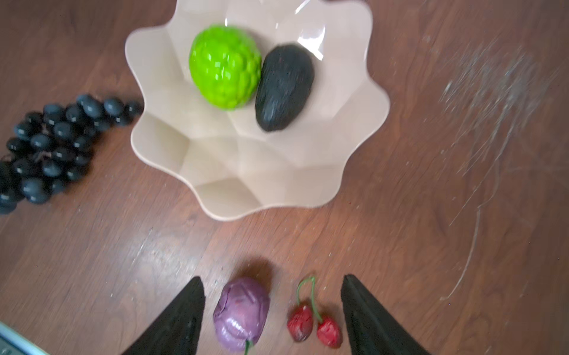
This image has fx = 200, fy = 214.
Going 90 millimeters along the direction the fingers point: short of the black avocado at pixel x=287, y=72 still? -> yes
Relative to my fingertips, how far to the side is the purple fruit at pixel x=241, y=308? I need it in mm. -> To be in line with the purple fruit at pixel x=241, y=308, the fingertips should slide 28 millimeters to the left.
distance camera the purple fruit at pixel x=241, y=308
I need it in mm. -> The purple fruit at pixel x=241, y=308 has a depth from the camera of 189 millimeters.
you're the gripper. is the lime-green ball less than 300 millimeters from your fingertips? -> yes
